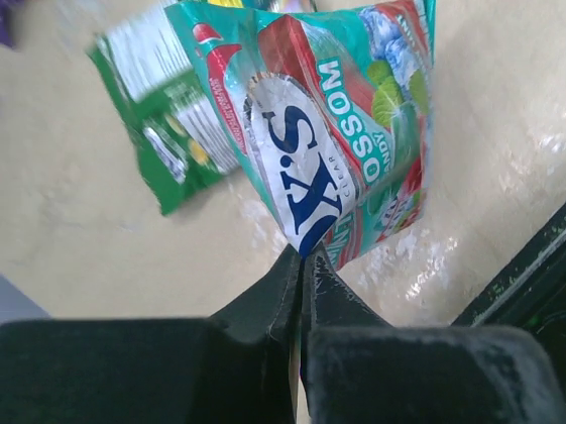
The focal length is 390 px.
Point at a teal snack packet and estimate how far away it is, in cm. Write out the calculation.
Pixel: (319, 96)
Edges: (300, 14), (308, 253)
Size in pixels = √((308 − 300)² + (253 − 14)²) = 239 px
Physical size ≈ 7.7 cm
Depth = focal length × physical size ÷ size in pixels = 390 × 7.7 ÷ 239 = 12.6 cm
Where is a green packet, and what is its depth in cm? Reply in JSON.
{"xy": [185, 151], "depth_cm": 25.8}
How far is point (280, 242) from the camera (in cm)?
28.8
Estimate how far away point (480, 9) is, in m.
0.253
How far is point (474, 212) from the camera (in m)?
0.270
